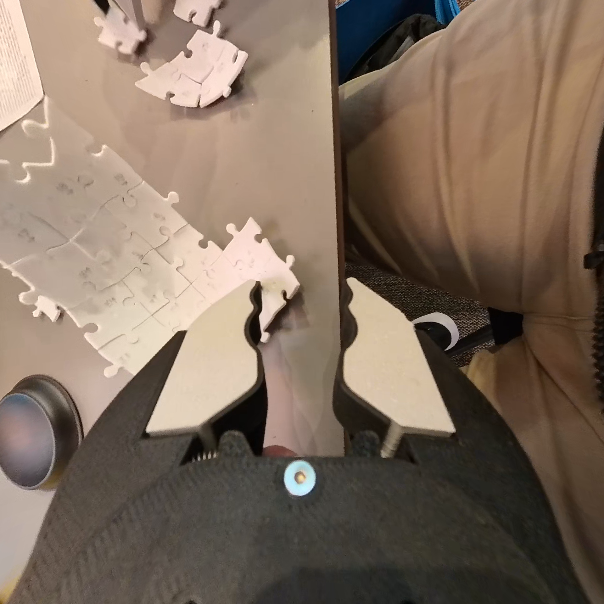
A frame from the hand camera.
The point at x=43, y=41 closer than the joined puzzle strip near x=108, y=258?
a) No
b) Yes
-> a
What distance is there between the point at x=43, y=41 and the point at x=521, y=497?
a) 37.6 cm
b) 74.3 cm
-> a
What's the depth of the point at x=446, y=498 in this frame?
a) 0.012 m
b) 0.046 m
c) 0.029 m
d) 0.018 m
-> b
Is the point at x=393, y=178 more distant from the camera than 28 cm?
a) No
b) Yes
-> a
